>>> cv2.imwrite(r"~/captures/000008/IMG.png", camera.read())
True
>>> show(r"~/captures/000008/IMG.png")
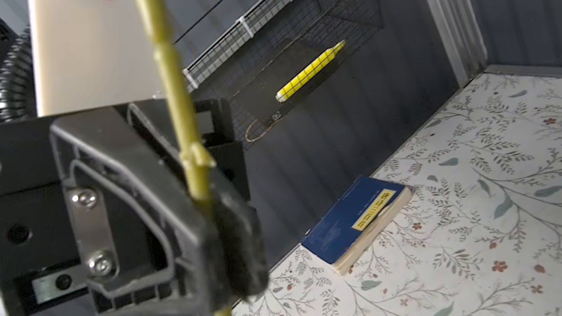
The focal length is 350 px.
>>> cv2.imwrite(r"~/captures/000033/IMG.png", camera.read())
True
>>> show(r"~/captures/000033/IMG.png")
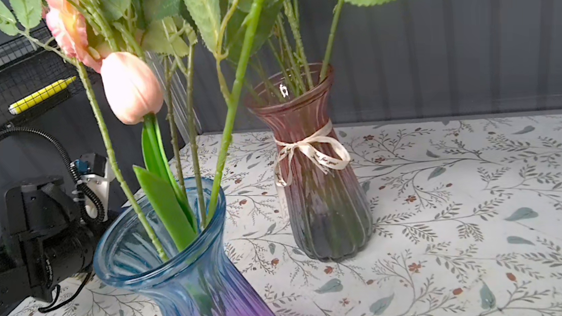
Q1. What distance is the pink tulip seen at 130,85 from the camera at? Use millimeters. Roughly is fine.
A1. It's 212 millimetres away.

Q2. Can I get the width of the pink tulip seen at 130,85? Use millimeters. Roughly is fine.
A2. It's about 33 millimetres across.

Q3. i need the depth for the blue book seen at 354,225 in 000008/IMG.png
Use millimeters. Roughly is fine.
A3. Close to 624 millimetres.

